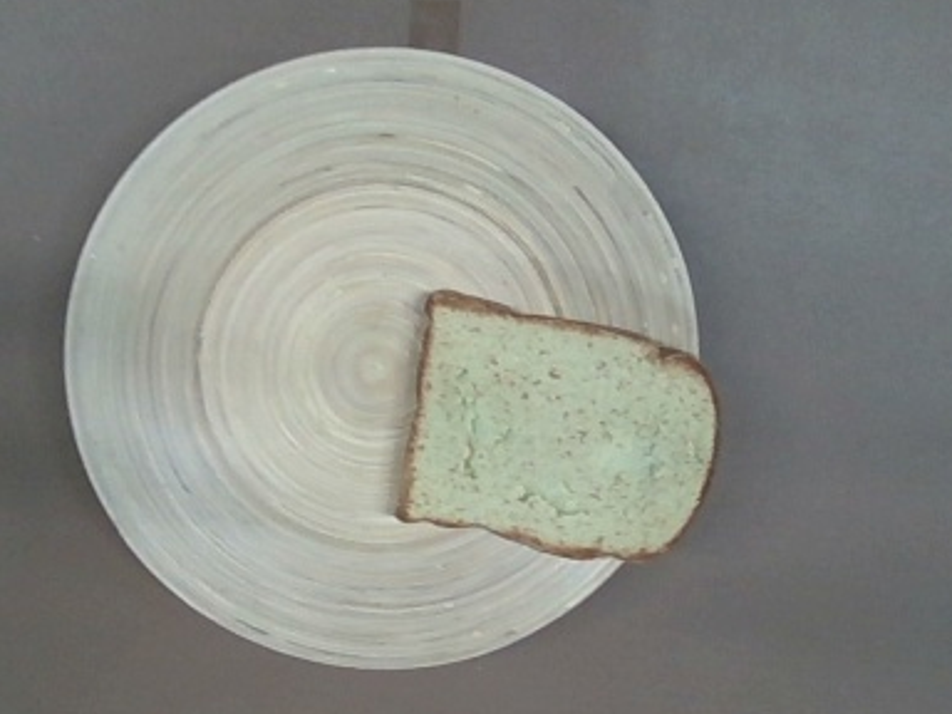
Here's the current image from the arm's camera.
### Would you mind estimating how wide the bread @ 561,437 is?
~13.9 centimeters

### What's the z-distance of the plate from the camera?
~47.3 centimeters

